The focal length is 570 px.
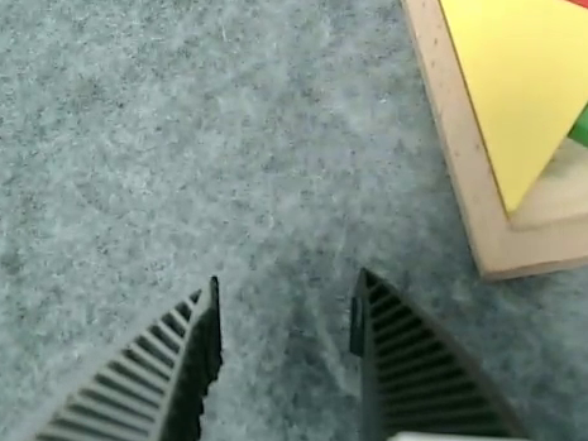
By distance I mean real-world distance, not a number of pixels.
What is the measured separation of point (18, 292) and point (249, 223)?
0.08 metres

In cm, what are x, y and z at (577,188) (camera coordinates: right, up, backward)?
(7.5, 0.8, -15.6)

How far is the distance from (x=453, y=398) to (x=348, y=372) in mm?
70

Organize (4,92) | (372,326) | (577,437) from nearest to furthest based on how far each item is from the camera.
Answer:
(372,326), (577,437), (4,92)

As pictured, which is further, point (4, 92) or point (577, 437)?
point (4, 92)

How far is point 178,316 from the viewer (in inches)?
4.37

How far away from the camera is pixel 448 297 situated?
160 mm

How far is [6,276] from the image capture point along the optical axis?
179 millimetres

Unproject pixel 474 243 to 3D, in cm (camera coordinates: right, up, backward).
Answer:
(4.9, -0.6, -15.8)

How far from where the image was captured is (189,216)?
0.18 m

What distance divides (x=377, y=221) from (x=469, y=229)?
0.03m

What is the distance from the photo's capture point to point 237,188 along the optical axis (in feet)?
0.58

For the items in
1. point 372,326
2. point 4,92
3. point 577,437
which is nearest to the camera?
point 372,326

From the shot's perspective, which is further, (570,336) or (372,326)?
(570,336)

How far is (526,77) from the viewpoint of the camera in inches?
6.40

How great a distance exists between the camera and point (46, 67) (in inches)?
7.57

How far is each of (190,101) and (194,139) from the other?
0.01 m

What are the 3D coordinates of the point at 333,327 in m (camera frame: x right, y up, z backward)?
(0.011, -0.030, -0.163)

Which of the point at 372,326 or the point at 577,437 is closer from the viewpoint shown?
the point at 372,326

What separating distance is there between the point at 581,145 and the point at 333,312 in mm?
81

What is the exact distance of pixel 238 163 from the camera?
0.18 m

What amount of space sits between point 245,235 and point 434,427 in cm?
9.7

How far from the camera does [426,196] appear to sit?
0.17m
